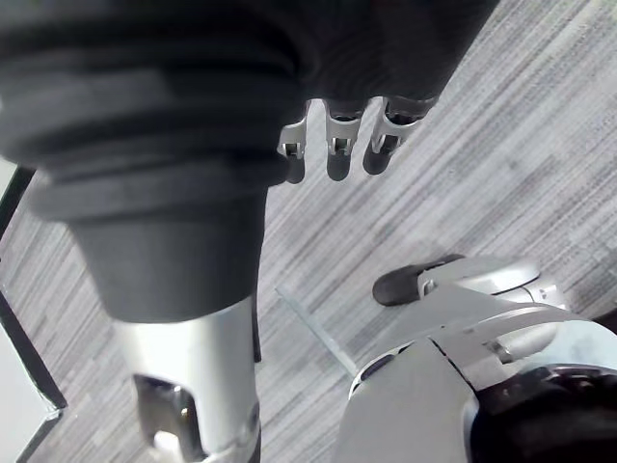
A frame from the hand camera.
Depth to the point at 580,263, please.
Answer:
approximately 488 millimeters
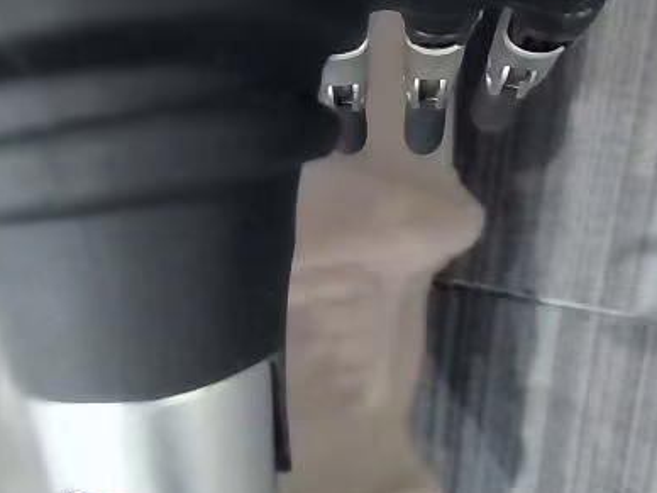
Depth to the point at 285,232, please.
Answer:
approximately 66 millimeters
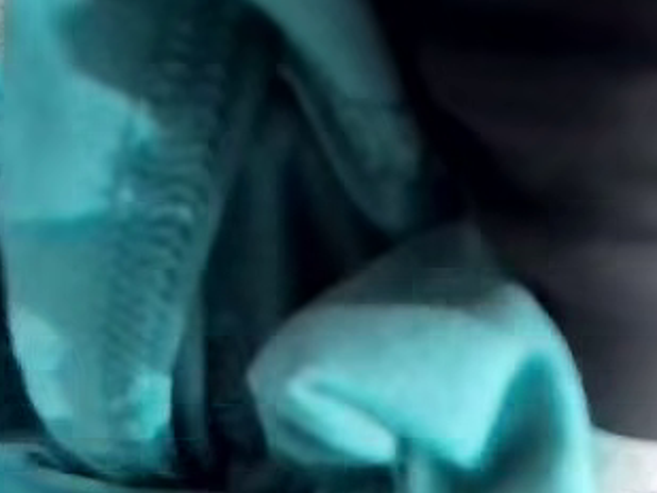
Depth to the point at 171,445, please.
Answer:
approximately 75 millimeters
